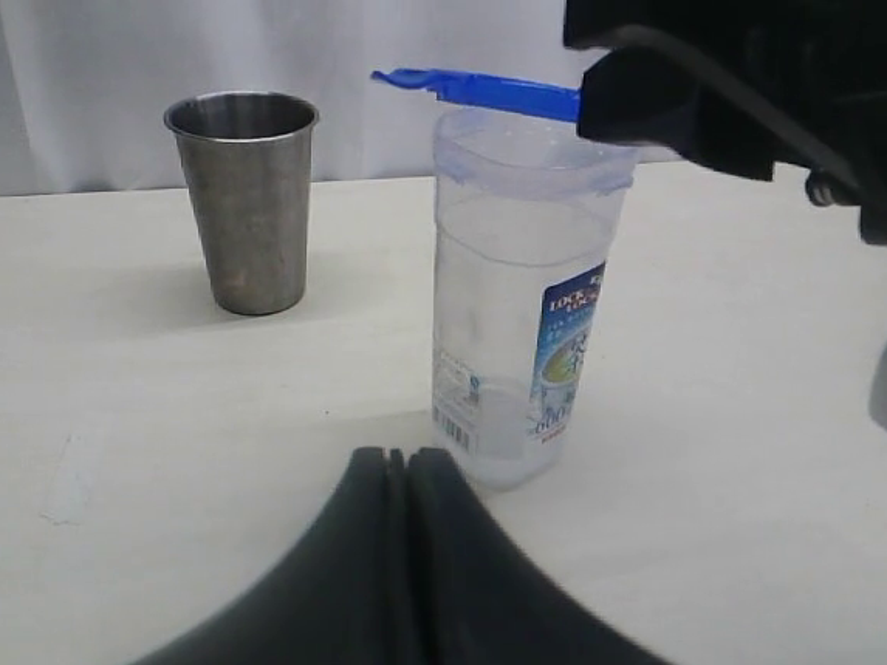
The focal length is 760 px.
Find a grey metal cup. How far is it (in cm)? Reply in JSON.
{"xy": [242, 143], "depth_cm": 41.5}
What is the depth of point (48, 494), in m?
0.361
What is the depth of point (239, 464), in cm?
38.0
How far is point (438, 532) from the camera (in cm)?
8.7
